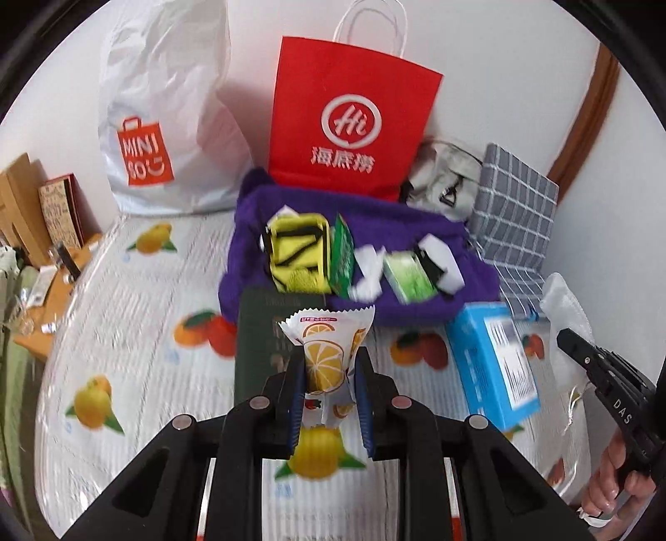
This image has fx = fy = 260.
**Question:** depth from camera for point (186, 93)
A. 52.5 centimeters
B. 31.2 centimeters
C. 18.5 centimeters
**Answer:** C.

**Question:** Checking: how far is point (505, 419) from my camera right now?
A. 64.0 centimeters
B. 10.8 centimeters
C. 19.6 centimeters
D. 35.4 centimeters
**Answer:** C.

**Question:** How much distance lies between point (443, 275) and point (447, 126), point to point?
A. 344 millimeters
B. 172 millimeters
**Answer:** A.

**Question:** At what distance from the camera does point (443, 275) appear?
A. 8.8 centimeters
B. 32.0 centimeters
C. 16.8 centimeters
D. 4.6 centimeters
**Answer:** B.

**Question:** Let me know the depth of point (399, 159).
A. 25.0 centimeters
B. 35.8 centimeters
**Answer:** B.

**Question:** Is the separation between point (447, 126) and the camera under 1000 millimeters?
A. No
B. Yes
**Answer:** B.

